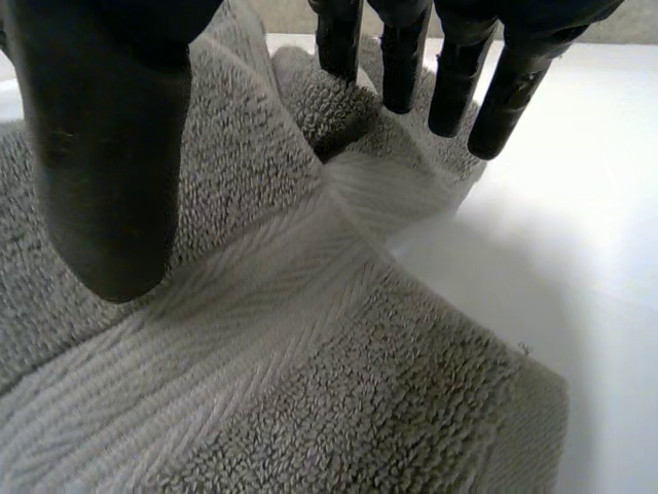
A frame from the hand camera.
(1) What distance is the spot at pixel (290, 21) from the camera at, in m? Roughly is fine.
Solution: 0.78 meters
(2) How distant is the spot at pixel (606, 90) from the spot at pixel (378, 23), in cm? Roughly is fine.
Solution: 41 centimeters
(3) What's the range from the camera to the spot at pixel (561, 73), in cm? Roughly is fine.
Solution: 45 centimeters
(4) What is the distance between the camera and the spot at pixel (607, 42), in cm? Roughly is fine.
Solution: 53 centimeters
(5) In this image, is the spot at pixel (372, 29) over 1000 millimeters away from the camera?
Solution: no
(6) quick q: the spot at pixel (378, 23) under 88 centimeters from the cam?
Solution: yes
